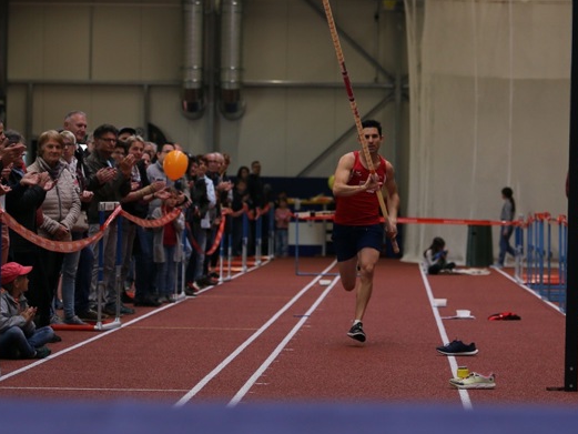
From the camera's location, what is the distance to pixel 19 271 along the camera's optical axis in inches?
406

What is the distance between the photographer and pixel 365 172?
11559 millimetres

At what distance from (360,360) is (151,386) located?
210 cm

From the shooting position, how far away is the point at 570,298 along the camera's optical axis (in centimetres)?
849

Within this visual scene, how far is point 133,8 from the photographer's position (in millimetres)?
30374

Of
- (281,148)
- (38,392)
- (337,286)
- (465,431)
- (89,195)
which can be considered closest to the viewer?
(465,431)

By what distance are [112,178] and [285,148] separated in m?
17.3

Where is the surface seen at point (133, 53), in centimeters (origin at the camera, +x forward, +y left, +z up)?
(3041, 330, 347)

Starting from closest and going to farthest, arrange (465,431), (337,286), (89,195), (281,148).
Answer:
1. (465,431)
2. (89,195)
3. (337,286)
4. (281,148)

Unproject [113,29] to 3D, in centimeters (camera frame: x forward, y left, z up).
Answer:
(3042, 372, 399)

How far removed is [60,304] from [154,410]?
11414 mm

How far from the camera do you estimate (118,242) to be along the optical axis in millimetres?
13060

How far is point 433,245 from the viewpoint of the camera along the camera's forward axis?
24618 mm

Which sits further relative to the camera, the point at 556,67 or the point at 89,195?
the point at 556,67

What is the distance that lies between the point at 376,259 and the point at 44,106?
803 inches

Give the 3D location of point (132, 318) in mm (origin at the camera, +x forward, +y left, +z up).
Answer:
(14119, 1521, -980)

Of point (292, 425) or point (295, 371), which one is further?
point (295, 371)

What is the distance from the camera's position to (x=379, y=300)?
1745cm

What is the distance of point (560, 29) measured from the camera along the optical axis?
81.7 feet

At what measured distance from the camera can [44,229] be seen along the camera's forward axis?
1167 centimetres

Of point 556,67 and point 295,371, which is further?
point 556,67

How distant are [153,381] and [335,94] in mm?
21331

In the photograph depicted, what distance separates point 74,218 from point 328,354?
261 cm
